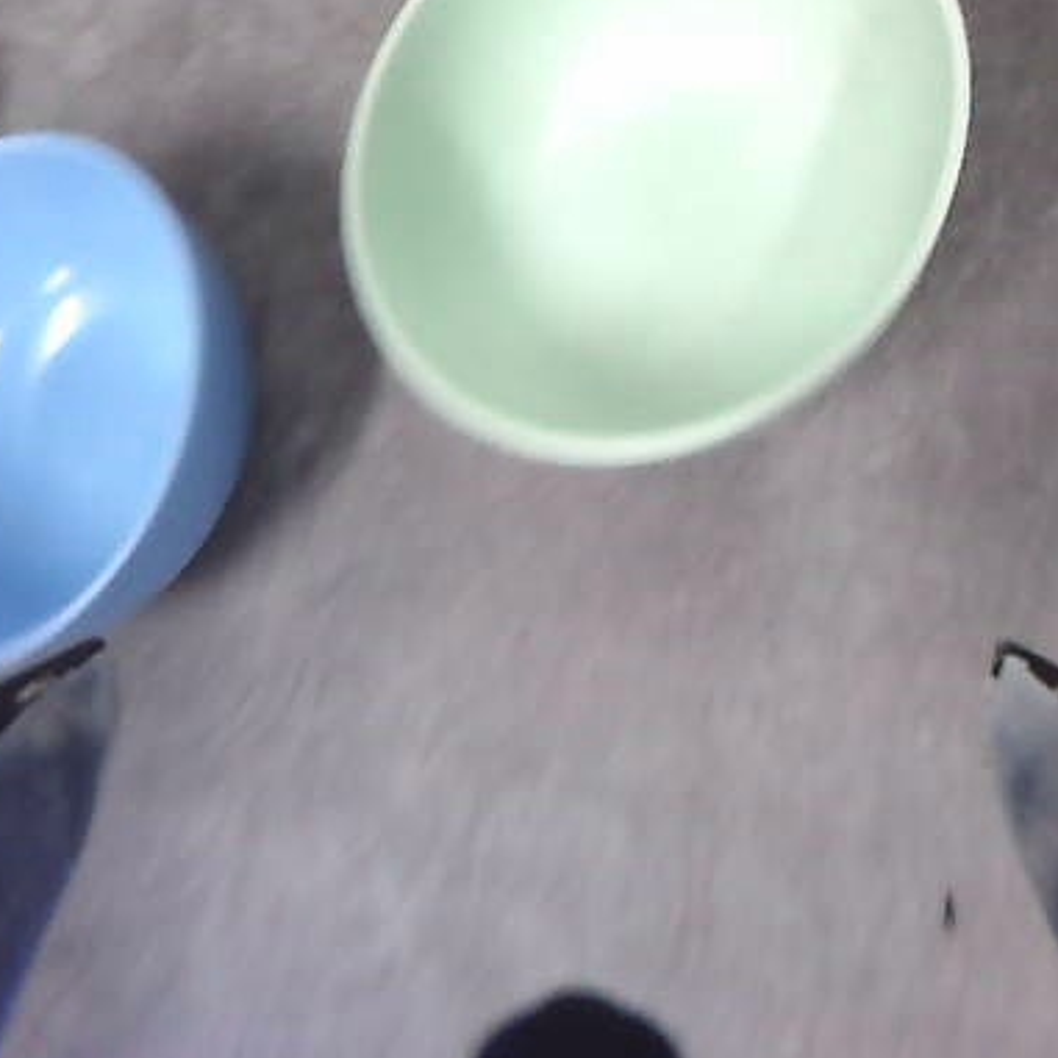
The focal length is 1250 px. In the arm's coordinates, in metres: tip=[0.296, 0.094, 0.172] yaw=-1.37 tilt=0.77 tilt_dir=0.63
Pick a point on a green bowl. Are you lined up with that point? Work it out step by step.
Green bowl: pixel (653, 145)
Where the gripper would land if lowered vertically: (817, 759)
Error right in the image ≈ -0.031 m
Error up in the image ≈ 0.150 m
Image right, in the arm's axes = (cos(yaw), sin(yaw)) = (cos(-1.37), sin(-1.37)) = (0.199, -0.980)
Image up, in the arm's axes = (-sin(yaw), cos(yaw)) = (0.980, 0.199)
Move = error right × image right + error up × image up = -0.031 × (0.199, -0.980) + 0.150 × (0.980, 0.199) = (0.141, 0.060) m
Target = tip + move = (0.296, 0.094) + (0.141, 0.060) = (0.437, 0.154) m
Distance to move = √(0.141² + 0.060²) = 0.153 m
Lined up (within 0.02 m)? 0.153 ≥ 0.02, so no
